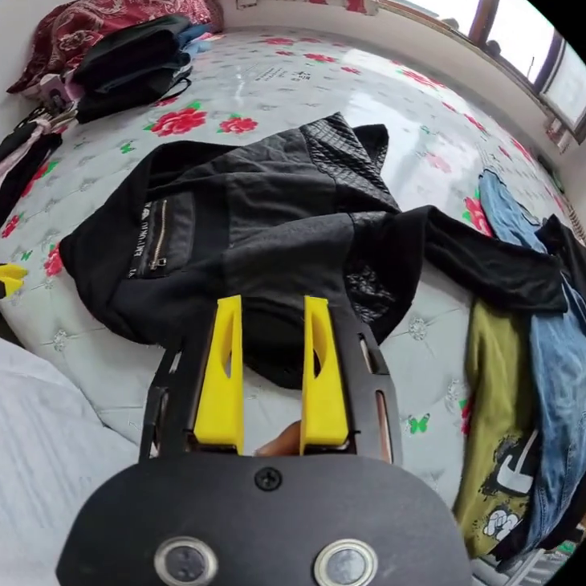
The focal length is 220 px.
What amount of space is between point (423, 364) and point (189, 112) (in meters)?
0.700

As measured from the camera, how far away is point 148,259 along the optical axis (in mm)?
254

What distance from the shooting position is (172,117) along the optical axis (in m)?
0.408

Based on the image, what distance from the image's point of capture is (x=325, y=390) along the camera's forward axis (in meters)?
0.070

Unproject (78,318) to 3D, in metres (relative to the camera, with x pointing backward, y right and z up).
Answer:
(-0.224, -0.302, -0.033)

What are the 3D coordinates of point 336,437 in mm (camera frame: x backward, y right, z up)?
(-57, 14, -41)

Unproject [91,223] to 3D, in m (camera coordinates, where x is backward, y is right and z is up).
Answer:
(-0.234, -0.288, 0.107)

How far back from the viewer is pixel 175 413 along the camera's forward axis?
2.27 inches

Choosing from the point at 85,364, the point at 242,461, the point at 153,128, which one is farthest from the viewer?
the point at 153,128

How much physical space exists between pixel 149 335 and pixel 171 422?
20.6 cm

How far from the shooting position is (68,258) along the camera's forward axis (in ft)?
0.728

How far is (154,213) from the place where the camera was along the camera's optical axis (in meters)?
0.279

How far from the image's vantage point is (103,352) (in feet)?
0.708

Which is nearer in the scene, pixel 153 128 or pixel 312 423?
pixel 312 423

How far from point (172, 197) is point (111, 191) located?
17.1 centimetres

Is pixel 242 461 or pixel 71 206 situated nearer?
pixel 242 461

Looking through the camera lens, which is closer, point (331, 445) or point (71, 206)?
point (331, 445)

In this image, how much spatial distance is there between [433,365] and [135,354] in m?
0.389

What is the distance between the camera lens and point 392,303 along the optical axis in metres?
0.280

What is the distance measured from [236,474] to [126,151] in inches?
23.50

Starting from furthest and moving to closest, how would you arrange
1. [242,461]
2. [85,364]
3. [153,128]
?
1. [153,128]
2. [85,364]
3. [242,461]

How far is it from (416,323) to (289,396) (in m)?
0.197

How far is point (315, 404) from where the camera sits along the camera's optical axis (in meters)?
0.066
